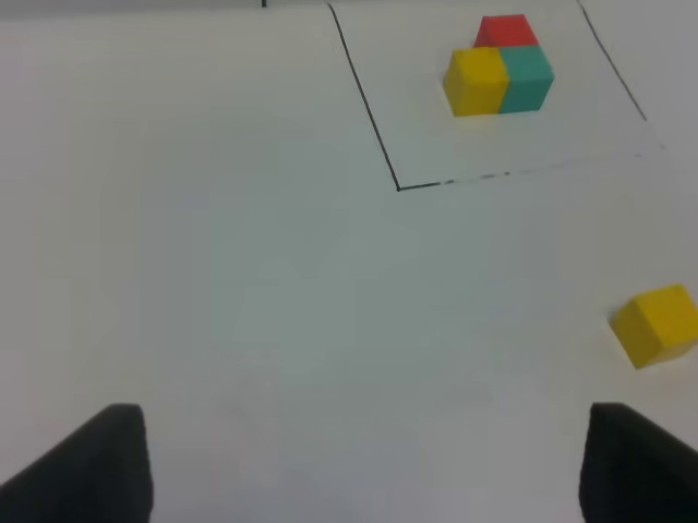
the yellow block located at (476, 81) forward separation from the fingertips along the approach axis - 43 centimetres.
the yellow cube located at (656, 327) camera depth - 42 centimetres.
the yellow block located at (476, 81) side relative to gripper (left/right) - Right.
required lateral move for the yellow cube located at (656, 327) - Right.
